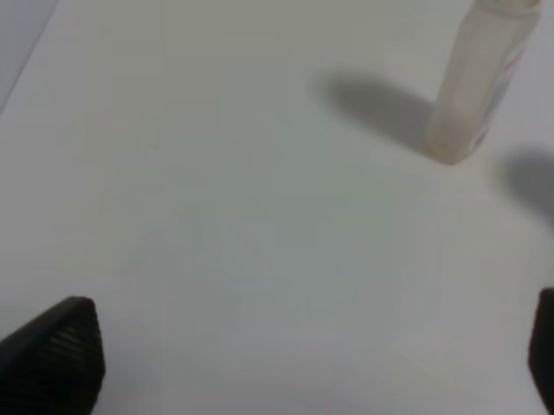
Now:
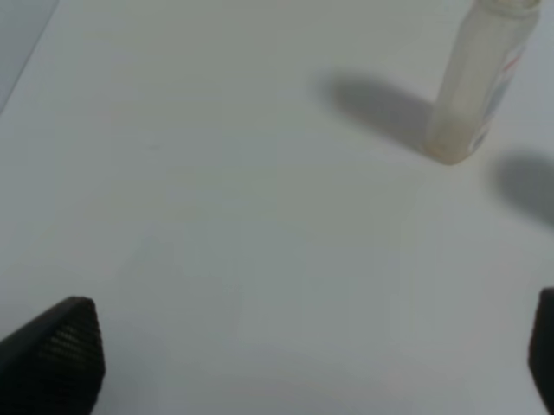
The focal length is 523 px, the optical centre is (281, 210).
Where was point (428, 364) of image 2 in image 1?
[428, 364]
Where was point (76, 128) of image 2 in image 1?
[76, 128]
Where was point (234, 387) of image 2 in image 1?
[234, 387]
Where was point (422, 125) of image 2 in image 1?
[423, 125]
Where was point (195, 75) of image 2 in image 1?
[195, 75]
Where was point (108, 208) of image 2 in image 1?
[108, 208]
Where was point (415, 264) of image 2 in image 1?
[416, 264]
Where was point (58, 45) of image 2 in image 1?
[58, 45]
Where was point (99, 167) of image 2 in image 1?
[99, 167]
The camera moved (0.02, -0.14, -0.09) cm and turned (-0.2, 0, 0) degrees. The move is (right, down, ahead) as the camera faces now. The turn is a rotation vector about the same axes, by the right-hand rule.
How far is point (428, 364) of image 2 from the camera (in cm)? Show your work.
In image 1: (428, 364)
Lens distortion: small
Without the rotation = (428, 364) rotated by (0.2, 0, 0) degrees = (428, 362)
Shift in y = 362 - 364 = -2 px, too small to triangulate
Estimated depth: about 35.8 cm
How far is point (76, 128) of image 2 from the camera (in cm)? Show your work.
In image 1: (76, 128)
Lens distortion: small
Without the rotation = (76, 128) rotated by (0.2, 0, 0) degrees = (76, 126)
Shift in y = 126 - 128 = -2 px, too small to triangulate
Estimated depth: about 47.7 cm
